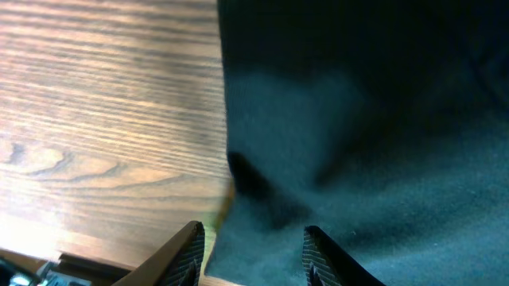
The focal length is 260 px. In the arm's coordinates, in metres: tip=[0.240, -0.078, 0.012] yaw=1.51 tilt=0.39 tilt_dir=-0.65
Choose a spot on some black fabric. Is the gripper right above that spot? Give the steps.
Black fabric: pixel (367, 80)
Where the gripper would land: (264, 188)
Error right in the picture ≈ 0.026 m
Error up in the picture ≈ 0.056 m
Picture right, in the arm's axes = (cos(yaw), sin(yaw)) = (cos(1.51), sin(1.51)) = (0.061, 0.998)
Picture up, in the arm's axes = (-sin(yaw), cos(yaw)) = (-0.998, 0.061)
Move = error right × picture right + error up × picture up = 0.026 × (0.061, 0.998) + 0.056 × (-0.998, 0.061) = (-0.054, 0.029) m
Target = tip + move = (0.240, -0.078) + (-0.054, 0.029) = (0.186, -0.049) m
Length of the move = √((-0.054)² + 0.029²) = 0.061 m
Lined up (within 0.02 m)? 0.061 ≥ 0.02, so no
